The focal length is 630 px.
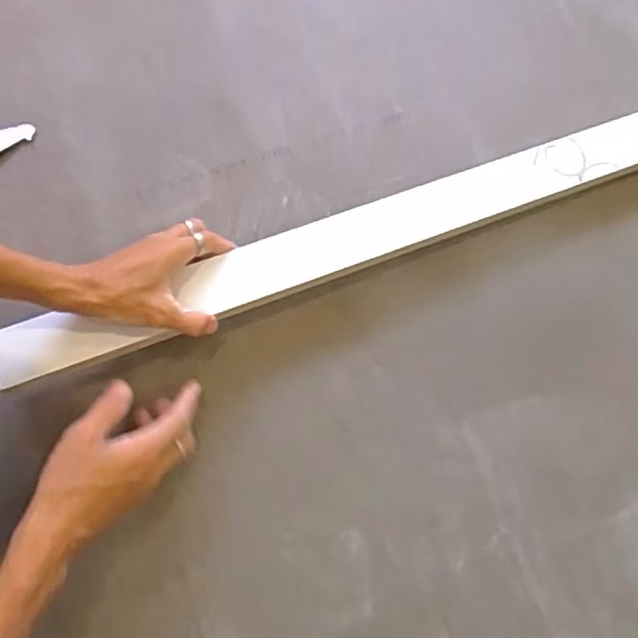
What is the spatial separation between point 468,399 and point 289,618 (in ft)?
0.80

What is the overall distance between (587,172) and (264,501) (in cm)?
44.2

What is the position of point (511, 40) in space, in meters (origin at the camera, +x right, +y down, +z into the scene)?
(0.213, -0.311, 0.702)

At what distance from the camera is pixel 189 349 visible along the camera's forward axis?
584mm

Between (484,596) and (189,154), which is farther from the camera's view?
(189,154)

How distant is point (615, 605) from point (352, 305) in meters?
0.34

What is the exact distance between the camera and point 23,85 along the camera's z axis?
636 mm

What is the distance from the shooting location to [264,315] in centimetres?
59.6

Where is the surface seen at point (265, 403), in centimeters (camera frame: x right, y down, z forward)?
(-4.9, 7.6, 57.1)

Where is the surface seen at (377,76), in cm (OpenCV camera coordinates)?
(6.3, -26.6, 68.2)

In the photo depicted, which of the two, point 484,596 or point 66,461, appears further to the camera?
point 484,596

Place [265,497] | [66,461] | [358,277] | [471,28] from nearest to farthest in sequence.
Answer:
[66,461] < [265,497] < [358,277] < [471,28]

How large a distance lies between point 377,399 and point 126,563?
0.26 m

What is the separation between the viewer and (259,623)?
53.1cm

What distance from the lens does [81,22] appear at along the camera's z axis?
2.188ft

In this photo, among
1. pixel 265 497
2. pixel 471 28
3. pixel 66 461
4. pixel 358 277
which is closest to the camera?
pixel 66 461

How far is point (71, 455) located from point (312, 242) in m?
0.27

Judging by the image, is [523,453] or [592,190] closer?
[523,453]

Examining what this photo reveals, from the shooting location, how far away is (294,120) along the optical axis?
659 millimetres

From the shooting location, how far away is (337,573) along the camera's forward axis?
54.5cm

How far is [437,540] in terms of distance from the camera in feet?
1.83

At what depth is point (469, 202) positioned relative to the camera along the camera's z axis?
0.60 m

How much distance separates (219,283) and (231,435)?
0.440 ft
